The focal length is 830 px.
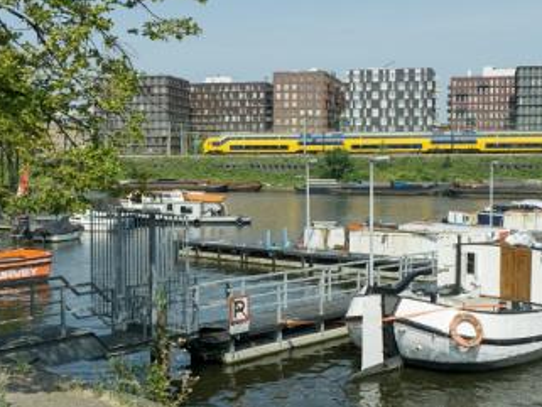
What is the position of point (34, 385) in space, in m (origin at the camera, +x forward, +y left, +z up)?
(14.46, 4.07, -3.15)

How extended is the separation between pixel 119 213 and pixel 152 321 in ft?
9.68

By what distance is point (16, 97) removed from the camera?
1367cm

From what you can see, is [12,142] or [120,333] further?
[120,333]

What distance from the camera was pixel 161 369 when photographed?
57.1 ft

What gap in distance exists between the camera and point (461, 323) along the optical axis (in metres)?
22.6

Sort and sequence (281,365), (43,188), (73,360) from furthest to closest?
(281,365) > (73,360) > (43,188)

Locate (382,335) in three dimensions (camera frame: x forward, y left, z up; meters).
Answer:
(23.31, -3.14, -3.70)

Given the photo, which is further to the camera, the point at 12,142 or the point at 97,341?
the point at 97,341

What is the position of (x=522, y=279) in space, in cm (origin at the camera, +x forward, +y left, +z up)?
(2596, -791, -239)

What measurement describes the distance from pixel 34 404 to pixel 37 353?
7096 millimetres

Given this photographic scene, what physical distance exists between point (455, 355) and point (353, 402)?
384cm

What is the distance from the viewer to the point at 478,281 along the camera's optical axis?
26682 millimetres

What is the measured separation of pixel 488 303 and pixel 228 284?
8.15 metres

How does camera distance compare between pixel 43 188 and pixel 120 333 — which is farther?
pixel 120 333

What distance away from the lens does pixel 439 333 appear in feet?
75.0

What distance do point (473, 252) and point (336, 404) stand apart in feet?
28.5

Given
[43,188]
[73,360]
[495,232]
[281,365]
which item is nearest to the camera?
[43,188]

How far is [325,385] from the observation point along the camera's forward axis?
73.7ft

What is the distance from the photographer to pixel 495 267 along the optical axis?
86.7 ft

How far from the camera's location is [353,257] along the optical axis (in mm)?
43818

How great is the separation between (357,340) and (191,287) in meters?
5.09

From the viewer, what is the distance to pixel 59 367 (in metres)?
22.1
